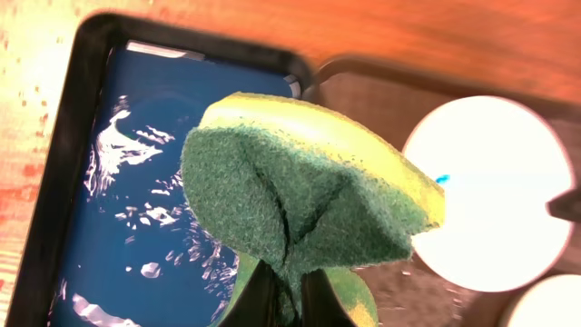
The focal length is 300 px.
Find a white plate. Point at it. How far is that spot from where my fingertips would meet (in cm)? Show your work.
Where the fingertips would meet: at (287, 268), depth ~ 9.5 cm
White plate: at (483, 142), depth ~ 30.6 cm
Ahead = object depth - fingertip depth = 30.6 - 9.5 = 21.1 cm
Right of the fingertips ~ 20.3 cm
Down from the fingertips ~ -5.7 cm
Total distance = sqrt(ahead**2 + right**2 + down**2) = sqrt(21.1**2 + 20.3**2 + (-5.7)**2) = 29.8 cm
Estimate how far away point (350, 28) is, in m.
0.296
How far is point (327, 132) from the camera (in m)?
0.068
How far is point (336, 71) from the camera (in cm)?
28.5
